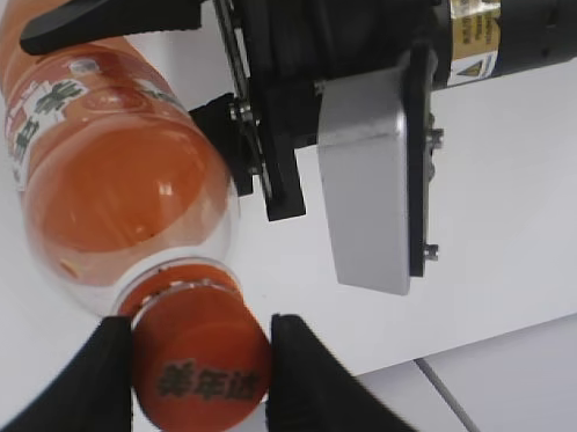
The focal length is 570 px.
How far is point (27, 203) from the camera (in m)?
0.152
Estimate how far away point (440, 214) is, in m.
0.463
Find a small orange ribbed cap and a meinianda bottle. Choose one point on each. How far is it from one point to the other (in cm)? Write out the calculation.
Small orange ribbed cap: at (201, 359), depth ≈ 11.0 cm
Meinianda bottle: at (115, 184), depth ≈ 13.9 cm
Gap across the image ≈ 4.3 cm
Depth gap = 13.9 - 11.0 = 2.9 cm
Total distance = √(gap across the image² + depth gap²) = √(4.3² + 2.9²) = 5.2 cm
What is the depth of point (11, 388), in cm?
41.5
